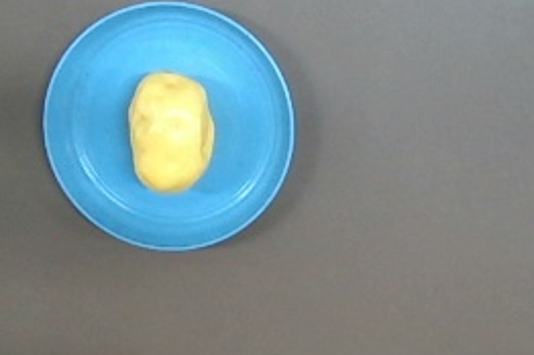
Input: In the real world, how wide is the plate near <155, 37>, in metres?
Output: I'd put it at 0.200 metres.
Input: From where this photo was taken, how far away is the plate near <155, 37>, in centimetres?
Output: I'd say 62.2 centimetres.
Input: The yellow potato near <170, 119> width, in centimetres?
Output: Just about 6.1 centimetres.
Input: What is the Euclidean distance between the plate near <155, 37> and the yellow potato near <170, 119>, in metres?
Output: My estimate is 0.076 metres.
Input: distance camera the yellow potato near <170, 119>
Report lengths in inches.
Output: Depth: 23.1 inches.
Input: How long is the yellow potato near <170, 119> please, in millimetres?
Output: Looks like 90 millimetres.
